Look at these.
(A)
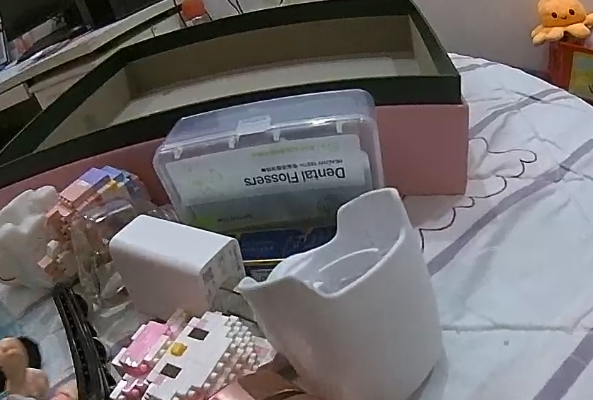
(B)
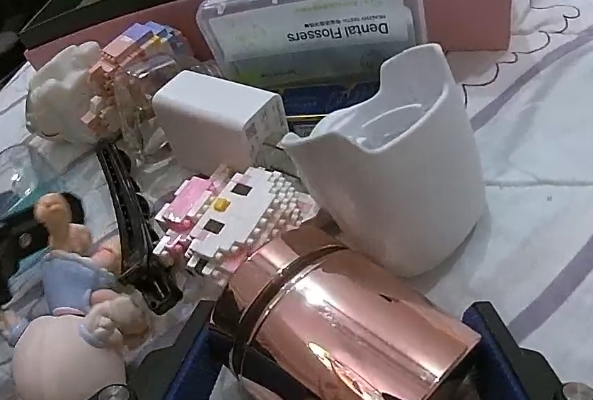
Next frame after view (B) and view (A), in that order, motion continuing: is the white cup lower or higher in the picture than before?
lower
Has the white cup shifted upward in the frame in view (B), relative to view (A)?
yes
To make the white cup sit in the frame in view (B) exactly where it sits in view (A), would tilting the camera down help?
no
